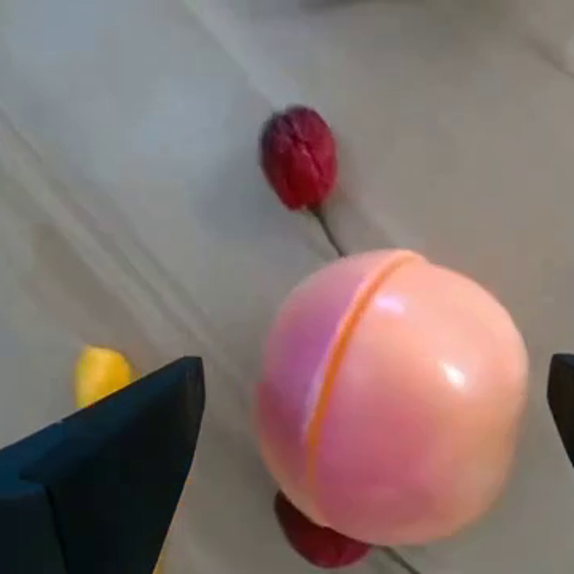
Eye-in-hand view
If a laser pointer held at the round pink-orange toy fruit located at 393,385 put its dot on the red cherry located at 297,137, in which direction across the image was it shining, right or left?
left

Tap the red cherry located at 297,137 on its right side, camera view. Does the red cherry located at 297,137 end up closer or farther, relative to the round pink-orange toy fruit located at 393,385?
farther

